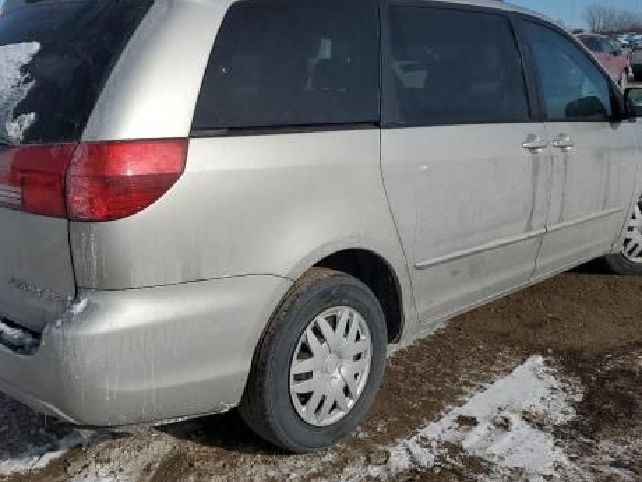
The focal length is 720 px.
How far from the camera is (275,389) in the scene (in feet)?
8.37

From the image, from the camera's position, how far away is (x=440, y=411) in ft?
10.4

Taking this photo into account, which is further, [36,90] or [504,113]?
[504,113]

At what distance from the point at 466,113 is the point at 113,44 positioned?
5.43ft

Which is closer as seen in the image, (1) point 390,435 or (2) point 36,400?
(2) point 36,400

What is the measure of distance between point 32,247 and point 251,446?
1196mm

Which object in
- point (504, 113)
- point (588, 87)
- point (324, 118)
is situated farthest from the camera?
point (588, 87)

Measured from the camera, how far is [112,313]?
2130 millimetres

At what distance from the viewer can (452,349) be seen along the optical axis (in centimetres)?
381

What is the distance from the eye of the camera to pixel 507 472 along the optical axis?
2.71 metres

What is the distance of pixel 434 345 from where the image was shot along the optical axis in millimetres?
3866

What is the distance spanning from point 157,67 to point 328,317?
1.11 m

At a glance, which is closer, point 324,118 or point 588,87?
point 324,118

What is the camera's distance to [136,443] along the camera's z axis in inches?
113

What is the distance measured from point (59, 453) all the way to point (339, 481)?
1.09 m

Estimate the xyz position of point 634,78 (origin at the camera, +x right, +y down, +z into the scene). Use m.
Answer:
(10.59, -5.48, 24.98)

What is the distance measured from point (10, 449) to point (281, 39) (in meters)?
1.88

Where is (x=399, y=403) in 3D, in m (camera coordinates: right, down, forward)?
(0.35, 0.72, 3.23)

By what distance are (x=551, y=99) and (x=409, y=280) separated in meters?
1.45

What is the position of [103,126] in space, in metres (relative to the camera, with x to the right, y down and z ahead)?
(-0.65, -0.34, 2.13)

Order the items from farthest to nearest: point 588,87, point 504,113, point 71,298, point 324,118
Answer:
point 588,87
point 504,113
point 324,118
point 71,298

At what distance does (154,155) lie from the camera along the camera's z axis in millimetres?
2164

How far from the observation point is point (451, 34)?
10.9ft
